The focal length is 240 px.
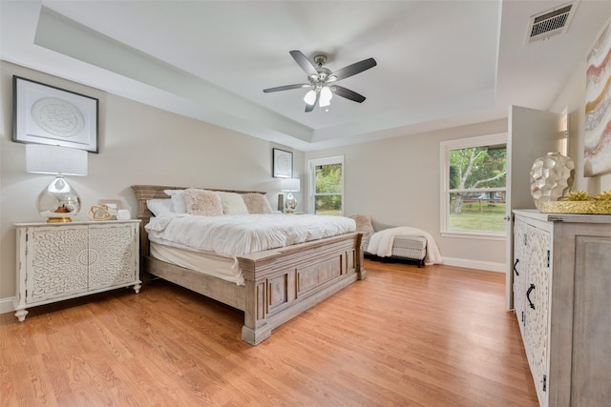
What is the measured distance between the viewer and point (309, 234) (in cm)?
260

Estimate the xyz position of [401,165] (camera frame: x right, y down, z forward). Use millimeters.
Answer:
(1863, -742, 4746)

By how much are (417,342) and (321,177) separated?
451cm

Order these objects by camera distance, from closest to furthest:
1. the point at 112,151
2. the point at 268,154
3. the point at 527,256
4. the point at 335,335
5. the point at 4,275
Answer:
the point at 527,256 < the point at 335,335 < the point at 4,275 < the point at 112,151 < the point at 268,154

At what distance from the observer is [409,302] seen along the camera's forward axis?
2619 millimetres

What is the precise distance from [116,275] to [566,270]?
3665 millimetres

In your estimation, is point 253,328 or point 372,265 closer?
point 253,328

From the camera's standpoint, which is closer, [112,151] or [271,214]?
[112,151]

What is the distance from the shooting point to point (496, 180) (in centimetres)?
393

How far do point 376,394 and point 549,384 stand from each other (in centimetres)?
78

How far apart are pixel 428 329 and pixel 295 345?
1.13 m

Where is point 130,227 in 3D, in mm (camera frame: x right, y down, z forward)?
(-2045, 279, 2854)

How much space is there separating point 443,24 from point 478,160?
105 inches

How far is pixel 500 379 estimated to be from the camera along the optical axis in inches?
58.1

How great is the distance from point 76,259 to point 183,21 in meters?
2.51

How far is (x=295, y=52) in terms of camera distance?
2137mm

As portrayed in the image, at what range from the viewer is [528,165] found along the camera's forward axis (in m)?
2.41

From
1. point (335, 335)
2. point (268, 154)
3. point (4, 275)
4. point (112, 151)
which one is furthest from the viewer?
point (268, 154)

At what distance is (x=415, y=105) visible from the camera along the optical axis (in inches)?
157

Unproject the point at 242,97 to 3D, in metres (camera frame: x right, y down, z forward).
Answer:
(-0.98, -1.66, 3.84)

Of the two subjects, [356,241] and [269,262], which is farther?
[356,241]

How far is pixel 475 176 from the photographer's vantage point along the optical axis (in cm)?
410

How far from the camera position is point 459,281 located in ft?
10.8
